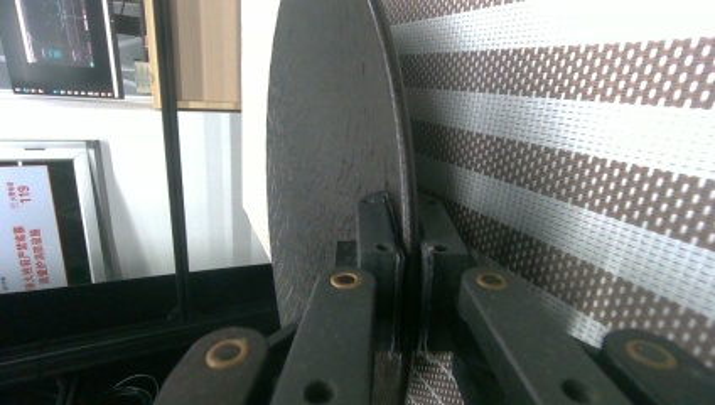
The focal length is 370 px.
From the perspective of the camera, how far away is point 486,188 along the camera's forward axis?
4.22 inches

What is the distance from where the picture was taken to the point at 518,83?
9.5 cm

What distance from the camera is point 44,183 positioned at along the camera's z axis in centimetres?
117.2

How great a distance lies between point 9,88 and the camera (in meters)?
1.439

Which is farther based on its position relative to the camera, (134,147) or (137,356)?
(134,147)

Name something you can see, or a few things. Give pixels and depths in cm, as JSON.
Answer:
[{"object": "placemat", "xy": [575, 127], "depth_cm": 8.2}, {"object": "plate", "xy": [338, 142], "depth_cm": 16.3}]

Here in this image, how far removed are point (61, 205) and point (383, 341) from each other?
58.98 inches

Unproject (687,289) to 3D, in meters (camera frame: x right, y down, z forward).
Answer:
(0.059, 0.015, 0.065)

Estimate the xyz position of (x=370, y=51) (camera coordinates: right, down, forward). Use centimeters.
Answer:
(0.3, -4.4, 10.7)

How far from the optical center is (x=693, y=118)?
0.206 feet

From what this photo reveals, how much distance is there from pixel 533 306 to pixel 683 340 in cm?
2.5

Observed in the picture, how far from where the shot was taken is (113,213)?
1.283m

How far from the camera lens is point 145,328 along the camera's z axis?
116.6 cm

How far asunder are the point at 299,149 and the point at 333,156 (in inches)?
1.83

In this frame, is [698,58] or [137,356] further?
[137,356]

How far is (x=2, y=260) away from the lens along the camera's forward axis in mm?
1181

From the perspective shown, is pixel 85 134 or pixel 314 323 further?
pixel 85 134

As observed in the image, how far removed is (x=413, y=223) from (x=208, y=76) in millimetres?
1426
